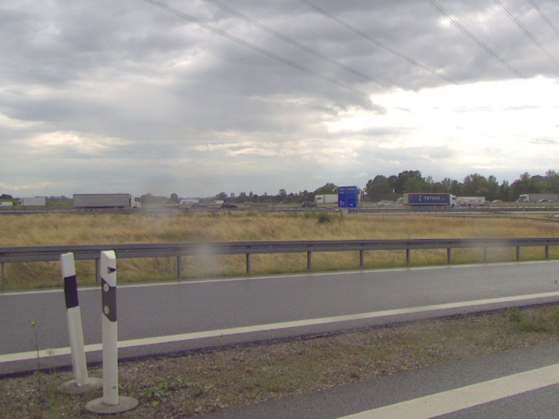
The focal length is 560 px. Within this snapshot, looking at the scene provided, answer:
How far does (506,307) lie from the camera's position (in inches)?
320

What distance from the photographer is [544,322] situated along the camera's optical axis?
740 centimetres

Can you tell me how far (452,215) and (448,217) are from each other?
2.33 ft

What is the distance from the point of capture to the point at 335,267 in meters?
14.7

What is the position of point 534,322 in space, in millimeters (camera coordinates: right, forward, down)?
(3135, 7413, 1348)

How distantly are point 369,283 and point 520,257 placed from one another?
10291 mm

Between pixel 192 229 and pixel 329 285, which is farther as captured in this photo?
pixel 192 229

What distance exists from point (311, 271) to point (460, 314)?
600cm

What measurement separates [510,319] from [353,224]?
36298 millimetres

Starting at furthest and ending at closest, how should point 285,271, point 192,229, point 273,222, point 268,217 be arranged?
point 268,217 > point 273,222 > point 192,229 > point 285,271

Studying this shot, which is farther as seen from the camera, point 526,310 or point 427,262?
point 427,262

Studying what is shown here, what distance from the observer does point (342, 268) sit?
1462 cm

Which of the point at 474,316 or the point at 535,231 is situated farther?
the point at 535,231

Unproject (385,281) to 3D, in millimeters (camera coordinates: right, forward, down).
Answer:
(2104, 11688, 1379)

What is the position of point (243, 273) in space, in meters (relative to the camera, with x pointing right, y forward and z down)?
(-0.85, 12.96, 1.40)

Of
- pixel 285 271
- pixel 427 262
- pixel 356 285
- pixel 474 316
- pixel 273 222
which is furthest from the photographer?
pixel 273 222

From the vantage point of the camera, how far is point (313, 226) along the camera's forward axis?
41400 millimetres

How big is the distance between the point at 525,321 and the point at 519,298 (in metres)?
2.36

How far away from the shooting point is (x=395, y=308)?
8.26 m

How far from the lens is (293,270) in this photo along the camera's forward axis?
1388 cm

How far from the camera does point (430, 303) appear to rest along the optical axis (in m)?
8.66

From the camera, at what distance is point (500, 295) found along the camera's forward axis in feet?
32.2

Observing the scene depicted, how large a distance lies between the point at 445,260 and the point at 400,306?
31.1ft
